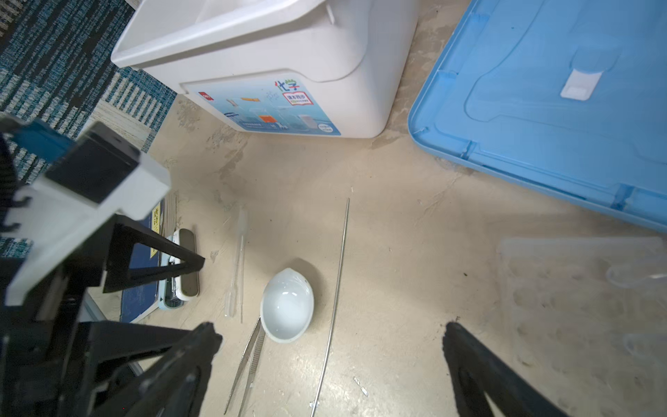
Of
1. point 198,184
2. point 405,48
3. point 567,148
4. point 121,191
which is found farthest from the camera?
point 198,184

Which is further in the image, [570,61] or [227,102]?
[227,102]

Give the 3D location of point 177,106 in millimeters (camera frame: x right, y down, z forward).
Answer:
(-367, -225, 567)

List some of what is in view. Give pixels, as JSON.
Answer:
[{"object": "clear plastic rack", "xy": [577, 307]}]

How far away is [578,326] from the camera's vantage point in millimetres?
161

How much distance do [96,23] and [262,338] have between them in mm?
707

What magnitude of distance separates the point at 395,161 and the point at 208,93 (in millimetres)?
239

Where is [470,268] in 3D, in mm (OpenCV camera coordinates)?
(120, 50, 200)

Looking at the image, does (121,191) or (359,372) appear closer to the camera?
(121,191)

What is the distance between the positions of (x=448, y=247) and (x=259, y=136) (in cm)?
31.7

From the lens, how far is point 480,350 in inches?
3.03

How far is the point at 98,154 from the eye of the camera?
121 millimetres

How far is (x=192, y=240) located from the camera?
0.369 meters

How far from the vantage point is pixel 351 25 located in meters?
0.163

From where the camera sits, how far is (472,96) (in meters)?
0.240

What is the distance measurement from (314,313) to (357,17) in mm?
248

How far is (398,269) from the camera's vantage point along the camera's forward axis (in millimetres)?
225

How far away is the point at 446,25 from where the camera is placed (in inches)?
11.41
